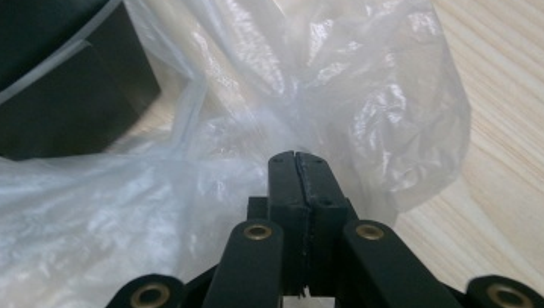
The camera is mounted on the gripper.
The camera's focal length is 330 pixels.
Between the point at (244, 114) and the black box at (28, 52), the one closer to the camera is the black box at (28, 52).
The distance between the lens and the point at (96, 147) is 0.10 metres.
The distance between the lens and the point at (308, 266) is 0.08 metres.
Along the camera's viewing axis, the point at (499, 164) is 0.14 metres out.
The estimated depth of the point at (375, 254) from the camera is 0.06 metres.
